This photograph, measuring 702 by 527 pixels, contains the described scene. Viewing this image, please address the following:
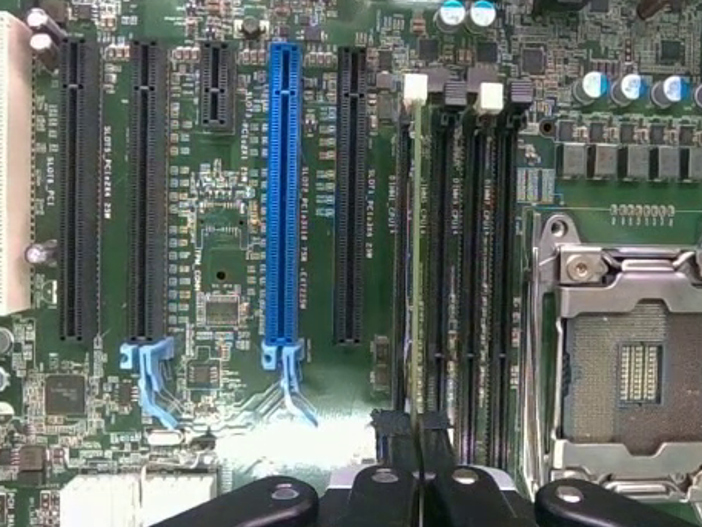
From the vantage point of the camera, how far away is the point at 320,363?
193mm

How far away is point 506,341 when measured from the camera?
0.19 m

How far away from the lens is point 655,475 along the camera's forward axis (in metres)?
0.19

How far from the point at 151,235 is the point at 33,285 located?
4.0 cm

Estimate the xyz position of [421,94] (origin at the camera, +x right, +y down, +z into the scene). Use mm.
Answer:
(20, -49, 172)

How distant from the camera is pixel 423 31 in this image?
0.19 meters

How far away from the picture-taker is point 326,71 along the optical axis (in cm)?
18.8

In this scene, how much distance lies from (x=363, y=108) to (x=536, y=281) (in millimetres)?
77

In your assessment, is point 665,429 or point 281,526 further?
point 665,429

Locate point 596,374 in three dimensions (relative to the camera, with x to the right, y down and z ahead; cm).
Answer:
(7.9, 3.6, 19.2)

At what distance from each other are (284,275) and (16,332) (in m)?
0.09

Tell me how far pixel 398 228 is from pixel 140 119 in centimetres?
8.4

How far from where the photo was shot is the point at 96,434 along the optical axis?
0.637 feet

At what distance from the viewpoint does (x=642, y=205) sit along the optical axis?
19.1cm

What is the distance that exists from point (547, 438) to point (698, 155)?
0.337ft

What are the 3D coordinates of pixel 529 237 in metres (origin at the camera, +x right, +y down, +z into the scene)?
(0.057, -0.008, 0.191)

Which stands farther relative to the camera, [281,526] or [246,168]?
[246,168]

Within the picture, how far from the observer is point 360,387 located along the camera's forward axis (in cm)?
19.4

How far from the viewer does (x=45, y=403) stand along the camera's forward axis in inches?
7.61

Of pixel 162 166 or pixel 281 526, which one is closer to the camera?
pixel 281 526
